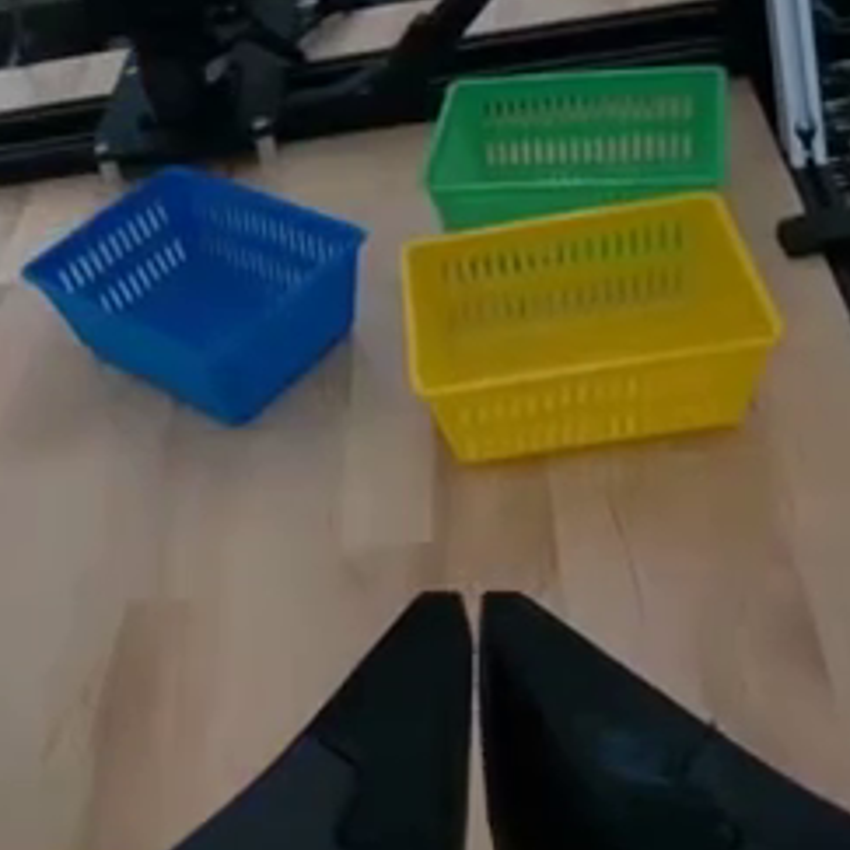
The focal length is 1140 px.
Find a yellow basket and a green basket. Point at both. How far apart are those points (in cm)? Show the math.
Yellow basket: at (589, 316), depth ≈ 57.1 cm
Green basket: at (571, 141), depth ≈ 66.0 cm
Offset across the image ≈ 11.3 cm
Depth offset = 66.0 - 57.1 = 8.9 cm
Distance = sqrt(offset across the image^2 + depth offset^2) = sqrt(11.3^2 + 8.9^2) = 14.4 cm
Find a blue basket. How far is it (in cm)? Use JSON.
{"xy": [201, 285], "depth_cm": 65.6}
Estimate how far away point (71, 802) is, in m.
0.43
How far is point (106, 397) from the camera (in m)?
0.60
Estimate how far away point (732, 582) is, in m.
0.45
